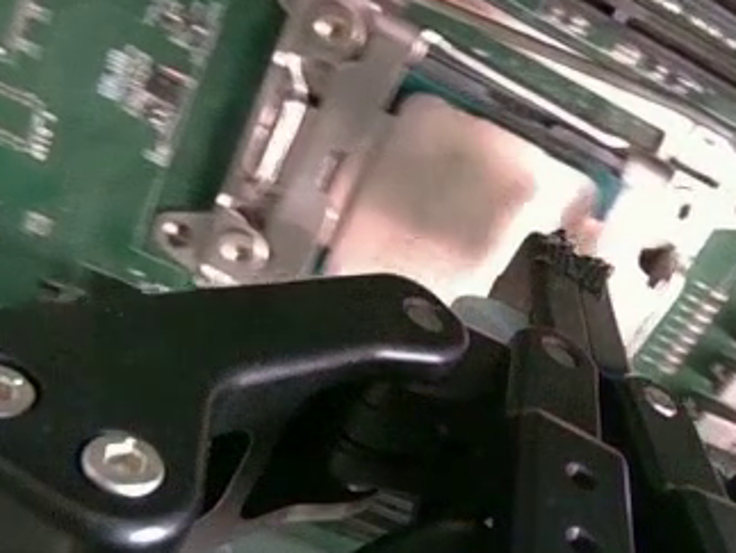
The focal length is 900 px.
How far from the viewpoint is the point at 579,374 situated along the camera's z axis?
118mm

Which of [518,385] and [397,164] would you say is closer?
[518,385]

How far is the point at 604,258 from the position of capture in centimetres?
16.6

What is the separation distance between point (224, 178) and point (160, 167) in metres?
0.012

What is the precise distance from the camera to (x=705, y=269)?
0.172 metres

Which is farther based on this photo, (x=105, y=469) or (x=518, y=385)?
(x=518, y=385)

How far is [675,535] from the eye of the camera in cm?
9.3

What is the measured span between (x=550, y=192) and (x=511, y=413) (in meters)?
0.069

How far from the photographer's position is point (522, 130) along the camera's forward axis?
0.528 feet

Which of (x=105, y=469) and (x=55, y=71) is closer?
(x=105, y=469)

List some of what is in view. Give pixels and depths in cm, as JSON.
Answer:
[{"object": "thin lever rod", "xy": [525, 92], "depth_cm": 15.8}]

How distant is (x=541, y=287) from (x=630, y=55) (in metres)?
0.044

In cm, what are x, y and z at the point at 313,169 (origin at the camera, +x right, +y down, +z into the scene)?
(-0.9, -1.9, 16.7)

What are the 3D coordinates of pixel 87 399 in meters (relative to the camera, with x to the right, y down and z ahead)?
(-0.023, 0.010, 0.078)

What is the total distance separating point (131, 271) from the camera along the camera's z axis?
189 mm

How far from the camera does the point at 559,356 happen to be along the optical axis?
0.402 feet

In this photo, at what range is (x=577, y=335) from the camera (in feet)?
0.451

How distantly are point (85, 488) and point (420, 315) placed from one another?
0.175 ft
